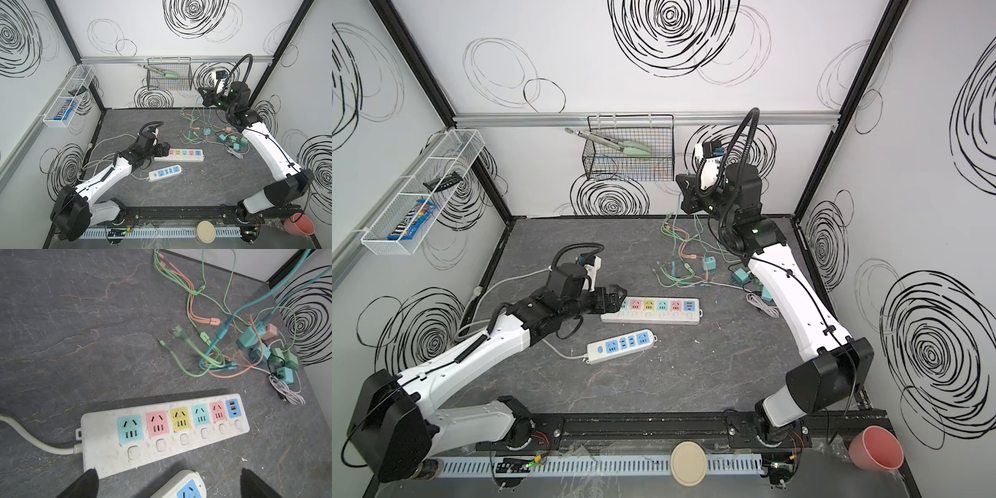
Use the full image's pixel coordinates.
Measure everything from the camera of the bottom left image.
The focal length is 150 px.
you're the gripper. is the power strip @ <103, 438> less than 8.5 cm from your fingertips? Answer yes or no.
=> no
